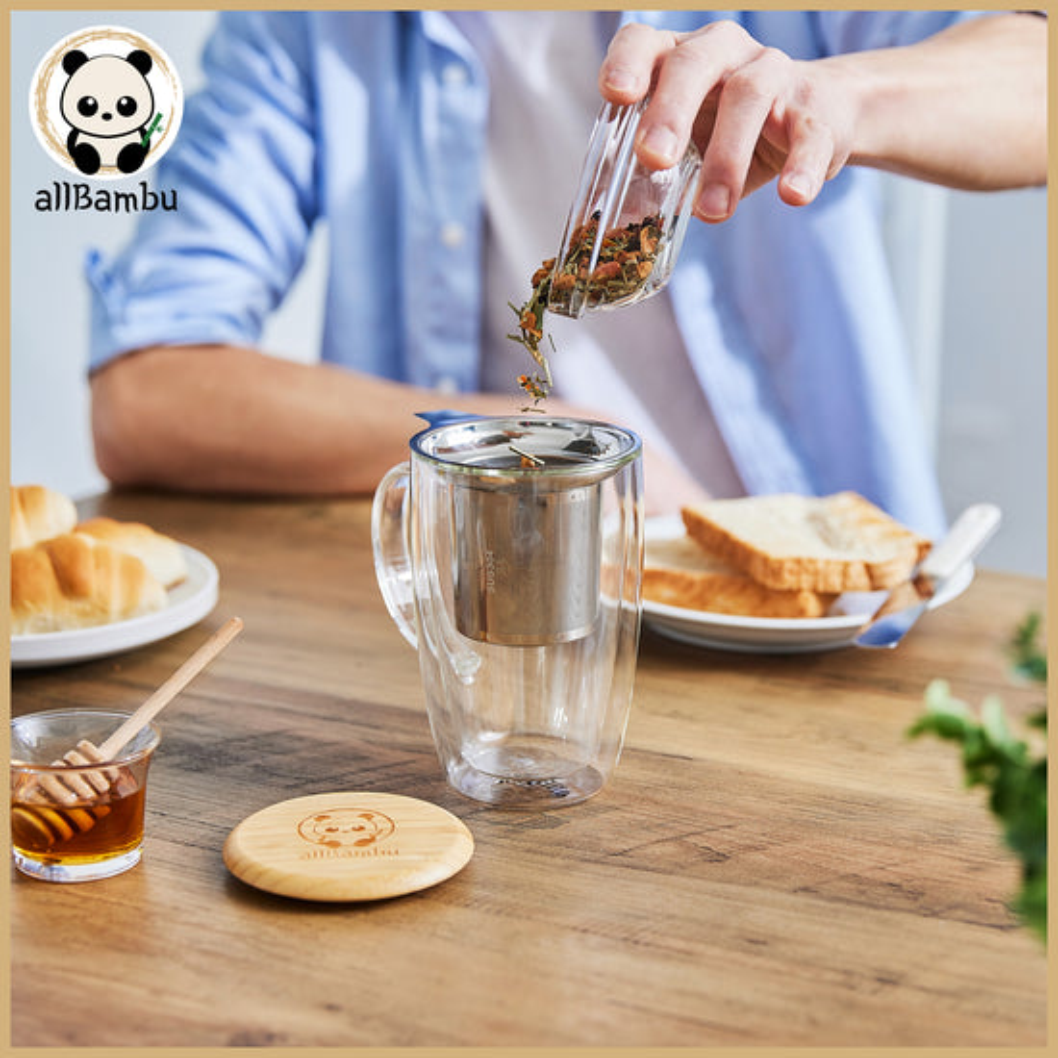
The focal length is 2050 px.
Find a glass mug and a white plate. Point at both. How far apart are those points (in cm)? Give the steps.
Glass mug: at (518, 597), depth: about 81.0 cm
White plate: at (774, 628), depth: about 94.5 cm
Gap in the image plane: about 11.9 cm
Depth gap = 94.5 - 81.0 = 13.5 cm
Straight-line distance = sqrt(gap in the image plane^2 + depth gap^2) = sqrt(11.9^2 + 13.5^2) = 18.0 cm
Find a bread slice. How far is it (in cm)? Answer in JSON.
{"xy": [808, 541], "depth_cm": 100.3}
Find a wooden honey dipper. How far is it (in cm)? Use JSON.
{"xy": [89, 753], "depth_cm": 78.0}
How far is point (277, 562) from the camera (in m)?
1.11
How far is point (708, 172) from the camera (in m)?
0.86
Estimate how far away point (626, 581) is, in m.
0.85
